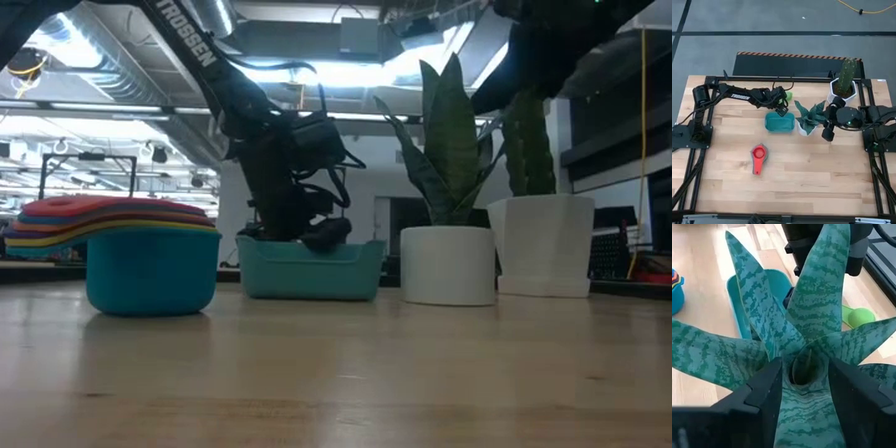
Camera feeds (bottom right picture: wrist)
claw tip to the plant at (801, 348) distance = 47mm
